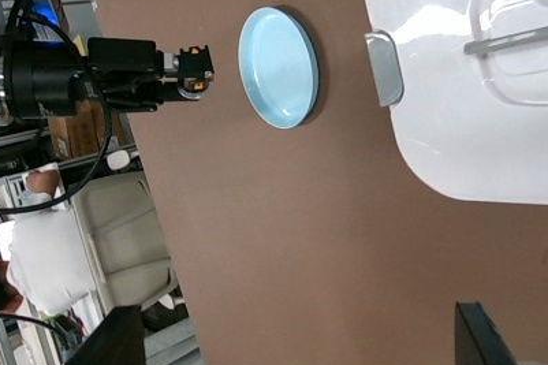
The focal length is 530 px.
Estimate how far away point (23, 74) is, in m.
0.42
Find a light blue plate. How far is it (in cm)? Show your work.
Position in the image: (278, 56)
Opposite edges: (278, 10), (278, 127)
Size in the image = 127 − 10 = 117 px
Physical size ≈ 18.3 cm
Distance = focal length × physical size / size in the image = 530 × 18.3 / 117 = 82.9 cm
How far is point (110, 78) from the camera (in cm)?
46.5
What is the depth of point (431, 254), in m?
0.68
